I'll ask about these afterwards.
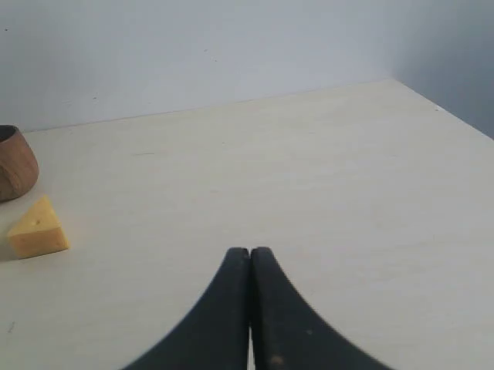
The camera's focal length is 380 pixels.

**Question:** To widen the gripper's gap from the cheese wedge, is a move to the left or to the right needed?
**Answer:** right

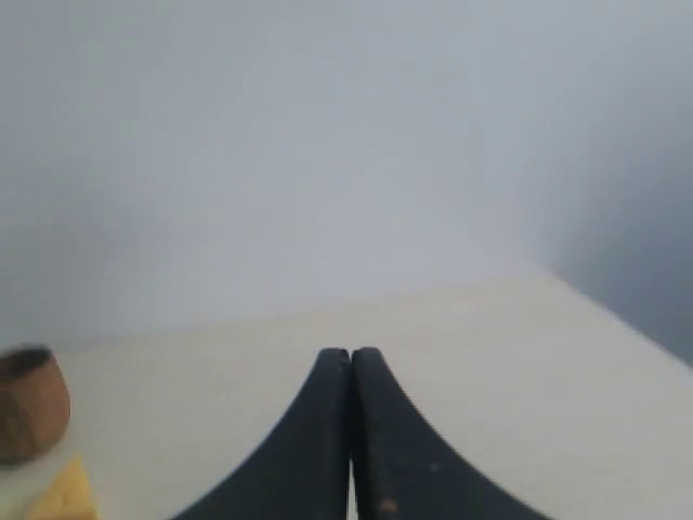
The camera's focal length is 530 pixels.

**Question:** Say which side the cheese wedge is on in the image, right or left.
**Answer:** left

